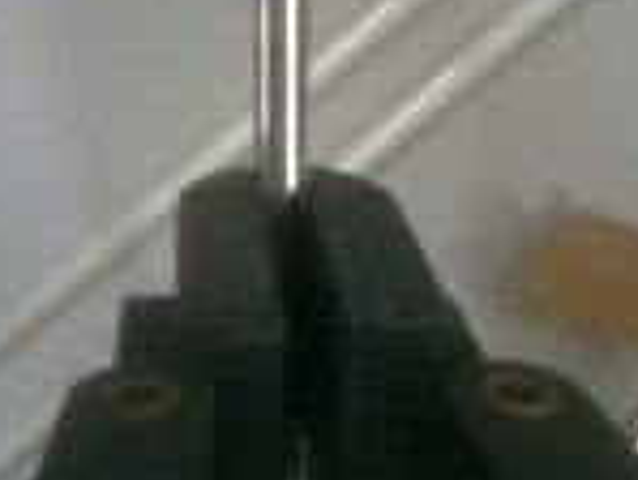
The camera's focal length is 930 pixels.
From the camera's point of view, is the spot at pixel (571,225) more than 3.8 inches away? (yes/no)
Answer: yes
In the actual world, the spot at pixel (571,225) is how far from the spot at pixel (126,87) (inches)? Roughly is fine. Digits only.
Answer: 3
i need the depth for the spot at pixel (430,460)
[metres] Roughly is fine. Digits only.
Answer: 0.07
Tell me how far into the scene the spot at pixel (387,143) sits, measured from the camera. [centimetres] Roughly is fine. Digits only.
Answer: 17
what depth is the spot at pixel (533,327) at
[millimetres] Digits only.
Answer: 171
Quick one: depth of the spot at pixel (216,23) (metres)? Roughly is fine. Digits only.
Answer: 0.18
